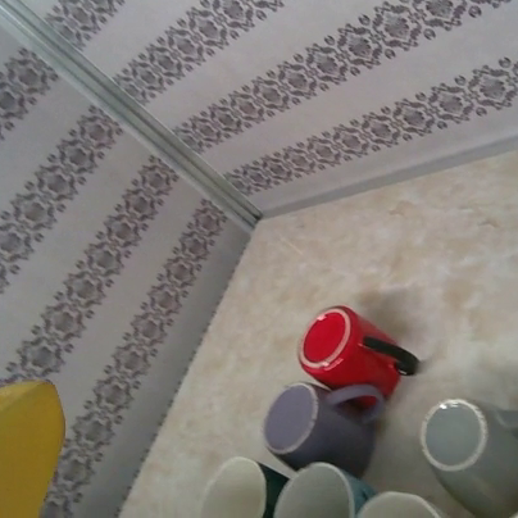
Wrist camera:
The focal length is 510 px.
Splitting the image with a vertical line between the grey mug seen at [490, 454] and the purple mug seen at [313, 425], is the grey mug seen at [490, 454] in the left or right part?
right

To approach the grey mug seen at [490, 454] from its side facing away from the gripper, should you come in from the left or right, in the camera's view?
right

